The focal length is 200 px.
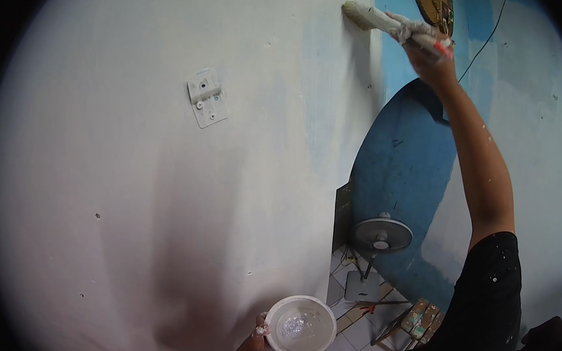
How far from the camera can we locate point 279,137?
296 mm

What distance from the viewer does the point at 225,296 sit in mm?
390

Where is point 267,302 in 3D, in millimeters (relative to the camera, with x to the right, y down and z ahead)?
(-42, 353, 481)

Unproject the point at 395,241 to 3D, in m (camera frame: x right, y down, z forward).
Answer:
(0.744, 0.420, 1.097)

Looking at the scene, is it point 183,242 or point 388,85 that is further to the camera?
point 388,85

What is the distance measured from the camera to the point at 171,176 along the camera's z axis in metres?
0.236

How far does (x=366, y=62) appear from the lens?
11.93 inches

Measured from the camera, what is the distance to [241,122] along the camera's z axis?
0.850 feet

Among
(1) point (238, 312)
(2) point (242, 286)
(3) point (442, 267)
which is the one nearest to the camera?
(2) point (242, 286)

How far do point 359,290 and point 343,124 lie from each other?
1.941m

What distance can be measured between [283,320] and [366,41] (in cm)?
66.4

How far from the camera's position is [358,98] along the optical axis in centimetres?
33.0

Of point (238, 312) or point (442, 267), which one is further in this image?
point (442, 267)

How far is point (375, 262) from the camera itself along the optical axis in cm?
183.7

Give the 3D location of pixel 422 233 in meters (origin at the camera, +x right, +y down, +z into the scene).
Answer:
(1.115, 0.444, 1.250)

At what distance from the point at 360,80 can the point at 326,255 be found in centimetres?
43.9

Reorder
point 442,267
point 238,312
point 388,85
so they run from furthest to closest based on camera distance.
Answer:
point 442,267, point 238,312, point 388,85

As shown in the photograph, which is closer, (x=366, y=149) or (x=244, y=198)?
(x=244, y=198)

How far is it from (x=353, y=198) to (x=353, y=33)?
1739 mm

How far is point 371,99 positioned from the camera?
0.347 metres

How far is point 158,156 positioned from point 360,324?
2.016 meters

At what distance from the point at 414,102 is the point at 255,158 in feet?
4.153

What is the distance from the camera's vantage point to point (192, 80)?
197 mm
